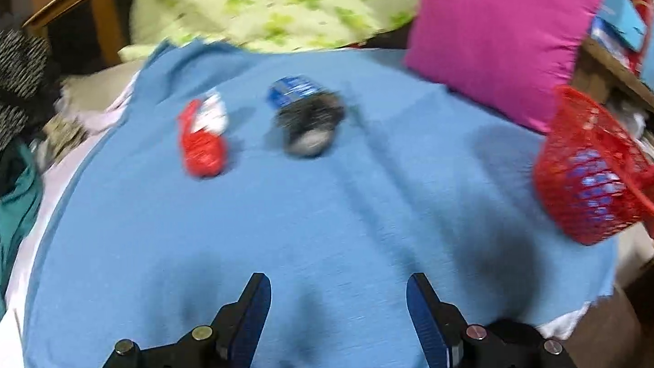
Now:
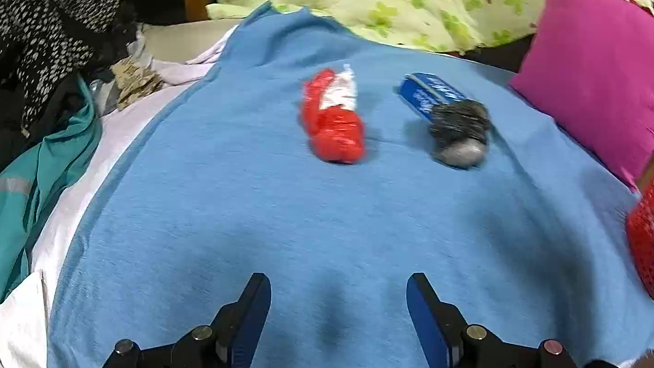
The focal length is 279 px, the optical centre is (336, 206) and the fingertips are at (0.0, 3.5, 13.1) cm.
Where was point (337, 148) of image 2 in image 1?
[199, 166]
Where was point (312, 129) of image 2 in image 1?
[184, 153]
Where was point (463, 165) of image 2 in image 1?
[311, 155]
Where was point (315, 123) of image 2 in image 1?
[185, 148]
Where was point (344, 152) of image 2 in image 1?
[203, 169]
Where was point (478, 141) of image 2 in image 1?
[323, 129]
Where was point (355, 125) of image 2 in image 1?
[213, 143]
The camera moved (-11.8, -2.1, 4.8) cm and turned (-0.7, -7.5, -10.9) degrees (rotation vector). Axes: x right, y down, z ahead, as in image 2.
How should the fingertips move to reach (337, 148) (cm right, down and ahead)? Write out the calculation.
Match in image 1: (199, 166)
Lens distortion: too large to triangulate
Depth by eye ≈ 29.1 cm
Right of the camera ≈ 0.1 cm
Down from the camera ≈ -6.2 cm
From the fingertips = (right, down, depth) − fingertips = (0.1, -6.2, 29.1) − (0.0, 3.5, 13.1) = (0.1, -9.7, 16.0) cm
Would the fingertips close on that exact spot? no
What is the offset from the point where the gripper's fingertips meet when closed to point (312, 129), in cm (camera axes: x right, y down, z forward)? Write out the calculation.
Match in image 1: (184, 153)
Lens distortion: too large to triangulate
Depth by eye ≈ 31.6 cm
Right of the camera ≈ -2.8 cm
Down from the camera ≈ -9.0 cm
From the fingertips = (right, down, depth) − fingertips = (-2.8, -9.0, 31.6) − (0.0, 3.5, 13.1) = (-2.8, -12.5, 18.5) cm
Would the fingertips close on that exact spot? no
